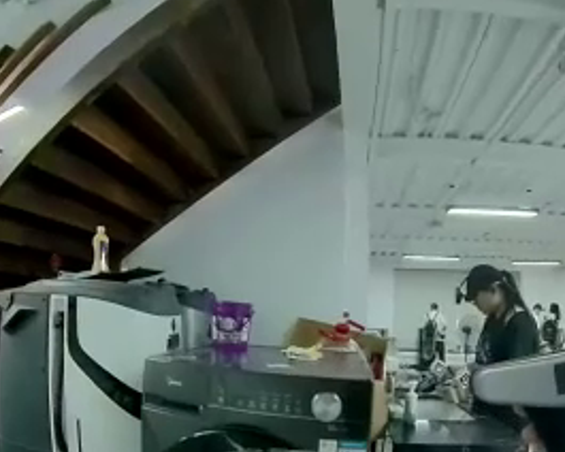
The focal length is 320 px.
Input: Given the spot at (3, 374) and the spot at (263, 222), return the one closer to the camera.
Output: spot at (3, 374)
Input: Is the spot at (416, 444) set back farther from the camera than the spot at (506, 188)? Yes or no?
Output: no
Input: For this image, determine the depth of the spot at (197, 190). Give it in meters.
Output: 2.35
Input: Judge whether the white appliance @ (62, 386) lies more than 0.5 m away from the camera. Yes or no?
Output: yes
